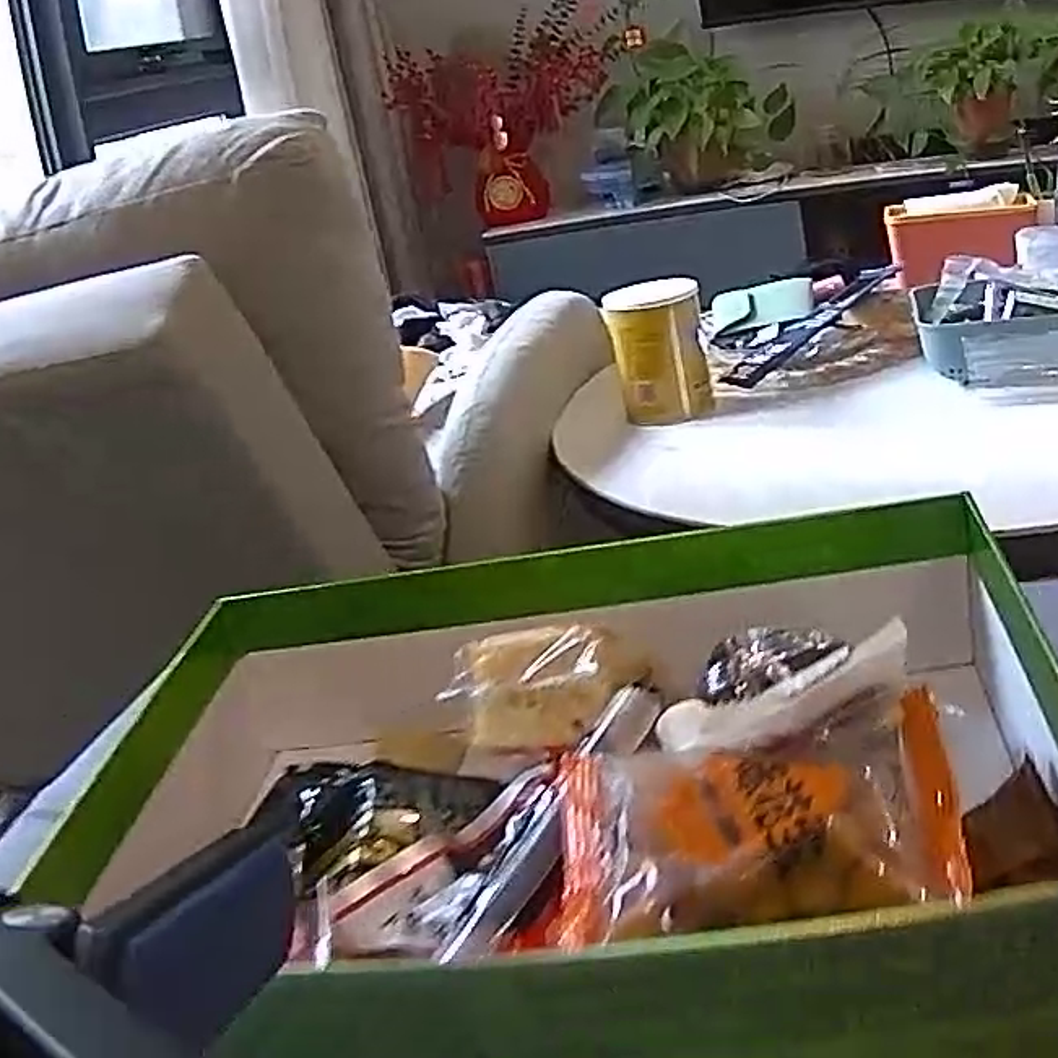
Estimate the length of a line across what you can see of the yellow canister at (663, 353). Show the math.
Real size ≈ 12.9 cm
Edges: (646, 282), (679, 421)
Size in the image = √((679 − 646)² + (421 − 282)²) = 143 px
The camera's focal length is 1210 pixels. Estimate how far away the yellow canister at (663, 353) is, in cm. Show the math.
Depth = focal length × real size / size in the image = 1210 × 12.9 / 143 = 109.2 cm
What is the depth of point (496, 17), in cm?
249.8
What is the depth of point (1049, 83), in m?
2.31
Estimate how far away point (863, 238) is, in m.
2.43
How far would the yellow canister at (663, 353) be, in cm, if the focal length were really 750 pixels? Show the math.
Depth = focal length × real size / size in the image = 750 × 12.9 / 143 = 67.7 cm
